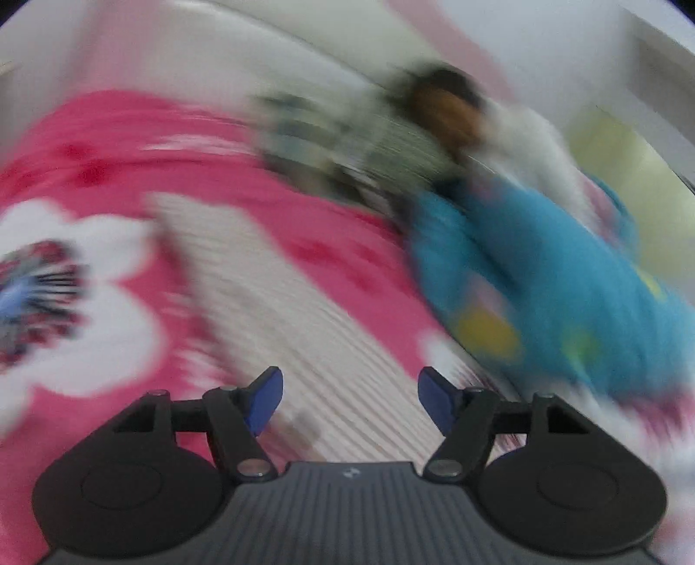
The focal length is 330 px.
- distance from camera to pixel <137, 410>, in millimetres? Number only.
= 77
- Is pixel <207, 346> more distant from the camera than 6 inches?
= Yes
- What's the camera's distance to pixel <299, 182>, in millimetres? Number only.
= 488
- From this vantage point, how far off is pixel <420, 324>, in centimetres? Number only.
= 41.3
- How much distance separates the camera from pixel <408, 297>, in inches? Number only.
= 17.5
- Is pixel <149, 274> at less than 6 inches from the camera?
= No
